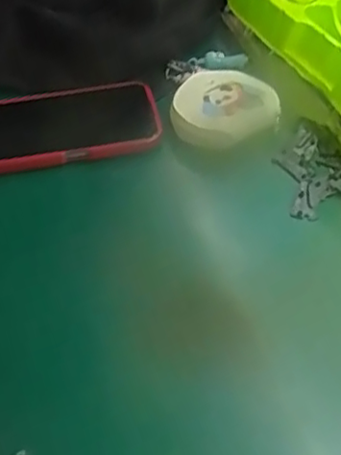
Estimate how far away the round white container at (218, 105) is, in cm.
48.1
